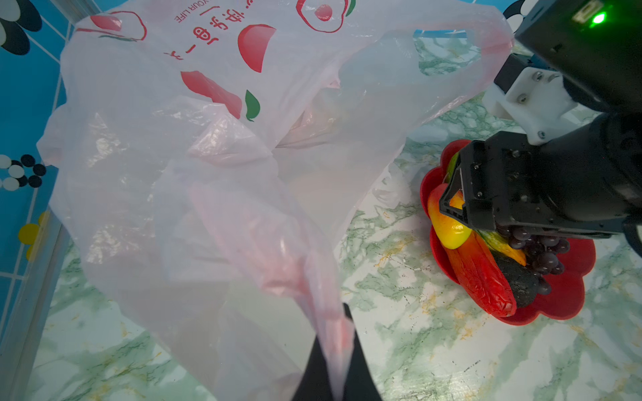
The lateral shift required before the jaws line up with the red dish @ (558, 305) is 29.0 cm to the right.
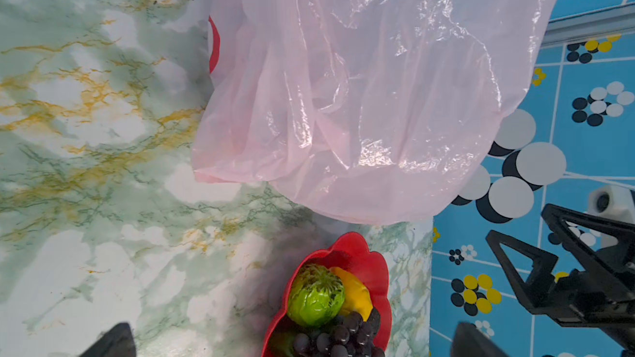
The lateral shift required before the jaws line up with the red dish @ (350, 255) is 8.9 cm to the right.
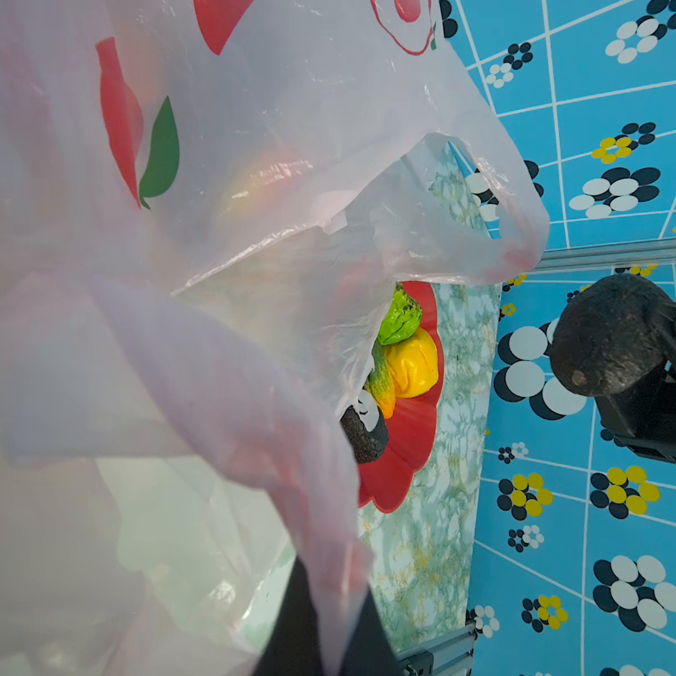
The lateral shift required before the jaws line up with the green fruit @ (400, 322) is 8.2 cm to the right.
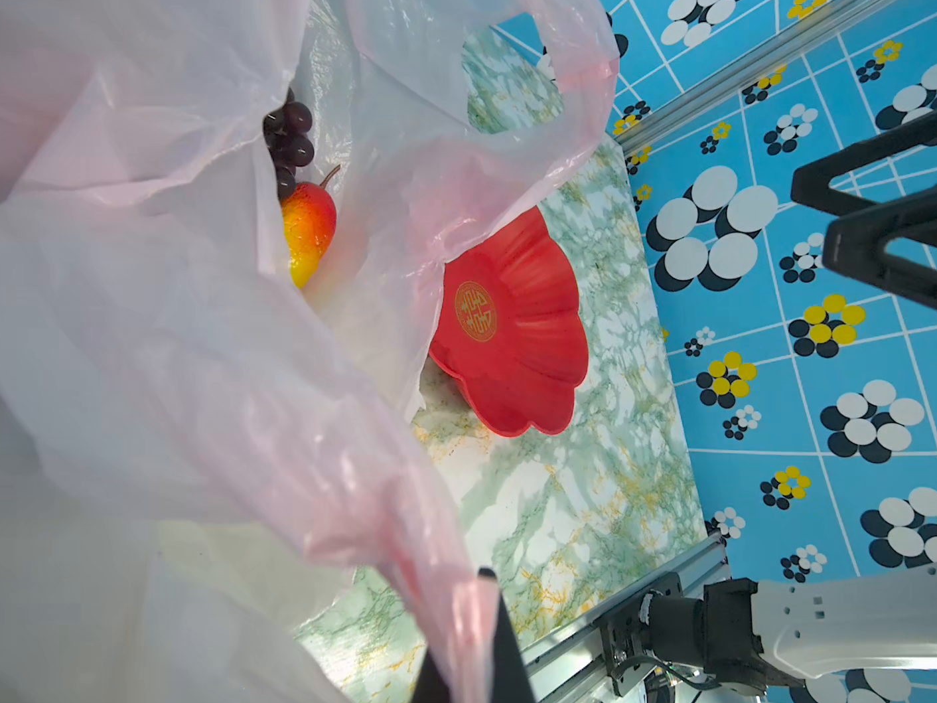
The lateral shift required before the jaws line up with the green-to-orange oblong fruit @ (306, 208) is 10.1 cm to the left.
